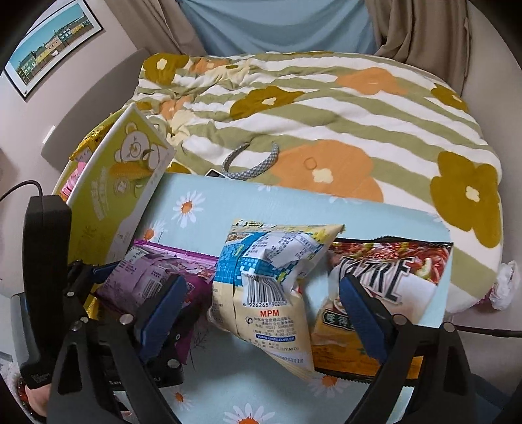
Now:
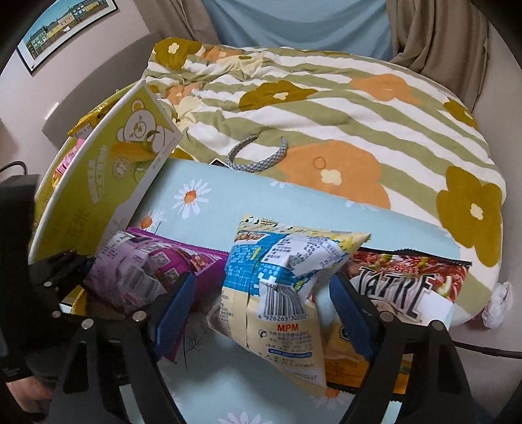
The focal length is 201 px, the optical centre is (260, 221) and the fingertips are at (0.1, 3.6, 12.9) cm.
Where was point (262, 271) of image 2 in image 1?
[243, 264]
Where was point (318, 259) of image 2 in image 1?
[293, 251]
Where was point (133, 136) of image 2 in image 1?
[129, 156]
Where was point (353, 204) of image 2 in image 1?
[336, 199]
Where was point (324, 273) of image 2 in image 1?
[306, 265]
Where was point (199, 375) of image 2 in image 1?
[206, 373]
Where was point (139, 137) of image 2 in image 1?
[135, 157]
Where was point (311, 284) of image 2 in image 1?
[293, 276]
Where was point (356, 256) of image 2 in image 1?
[340, 248]
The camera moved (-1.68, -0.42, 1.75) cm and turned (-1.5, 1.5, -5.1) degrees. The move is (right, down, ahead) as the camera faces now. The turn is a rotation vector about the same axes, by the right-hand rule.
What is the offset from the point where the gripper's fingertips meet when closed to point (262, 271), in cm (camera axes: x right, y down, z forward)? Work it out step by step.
Match in image 1: (243, 264)
Lens distortion: small
With the camera's turn undone = (243, 264) rotated by (1.5, -1.5, 5.1) degrees = (234, 257)
Parallax in x = 234 - 262 = -28 px
Pixels from centre = 234 - 260 = -26 px
Depth = (focal length * move right - pixels from centre * move ahead) / parallax = (201 * (-1.68) - (-26) * 1.75) / (-28) = (-337.68 - (-45.5)) / (-28) = -292.18 / (-28) = 10.4 cm
Right of the camera = (x - centre x) * depth / focal length = (262 - 260) * 10.4 / 201 = 0.1 cm
Down from the camera = (y - centre y) * depth / focal length = (271 - 221) * 10.4 / 201 = 2.6 cm
Offset = (right, down, depth) - fingertips = (0.1, 2.6, 10.4) - (0.1, 3.6, 12.9) = (0.0, -1.0, -2.5) cm
Would closing now pinch that exact spot? maybe
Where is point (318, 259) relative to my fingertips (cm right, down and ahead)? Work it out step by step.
Match in image 1: (293, 251)
Lens distortion: small
With the camera's turn undone = (293, 251) rotated by (1.5, -1.5, 5.1) degrees = (285, 248)
Parallax in x = 285 - 318 = -33 px
Pixels from centre = 285 - 260 = 25 px
Depth = (focal length * move right - pixels from centre * move ahead) / parallax = (201 * (-1.68) - 25 * 1.75) / (-33) = (-337.68 - 43.75) / (-33) = -381.43 / (-33) = 11.6 cm
Right of the camera ≈ 3.5 cm
Down from the camera ≈ 2.3 cm
Offset = (right, down, depth) - fingertips = (3.5, 2.3, 11.6) - (0.1, 3.6, 12.9) = (3.4, -1.3, -1.3) cm
Would closing now pinch that exact spot? maybe
